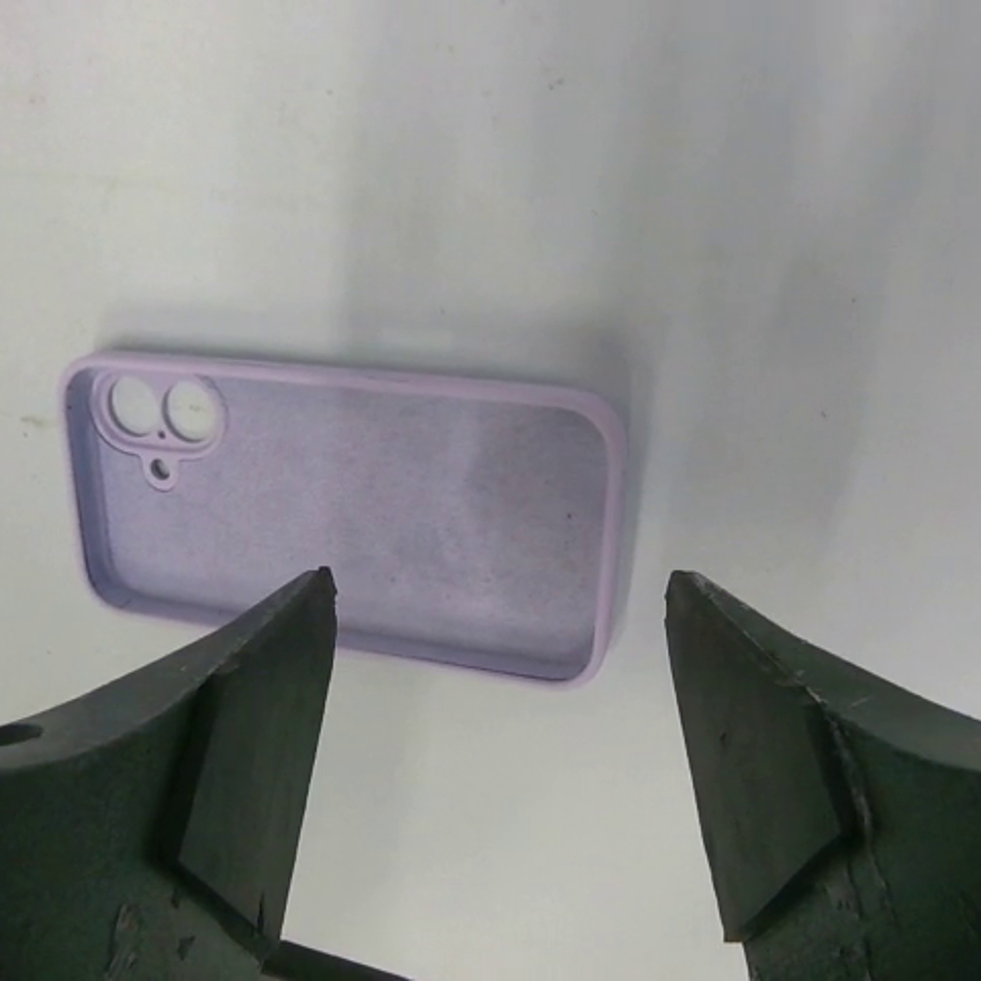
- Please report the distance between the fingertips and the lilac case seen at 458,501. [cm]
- approx 5.6 centimetres
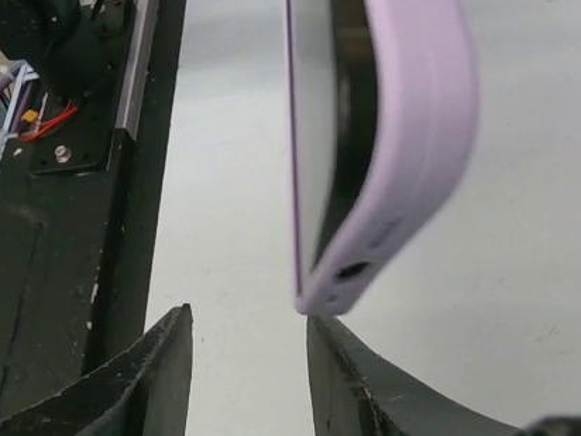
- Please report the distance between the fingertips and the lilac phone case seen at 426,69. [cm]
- approx 9.7 centimetres
